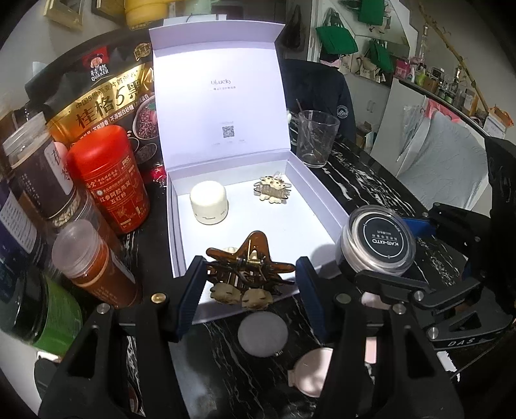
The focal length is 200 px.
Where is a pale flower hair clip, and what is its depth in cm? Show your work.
Position in the image: (273, 190)
Edges: (272, 176), (272, 203)
Size in the image = 203 - 176 = 27 px
Physical size: about 4.6 cm
Depth = focal length * physical size / size in the image = 200 * 4.6 / 27 = 34.1 cm
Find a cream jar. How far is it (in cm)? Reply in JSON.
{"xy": [209, 201], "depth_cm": 26.5}
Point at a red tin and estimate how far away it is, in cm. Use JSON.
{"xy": [108, 177], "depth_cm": 20.2}
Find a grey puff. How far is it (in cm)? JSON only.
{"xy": [263, 334], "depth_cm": 16.0}
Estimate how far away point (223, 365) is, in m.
0.161
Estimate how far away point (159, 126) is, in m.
0.273
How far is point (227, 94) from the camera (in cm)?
29.1
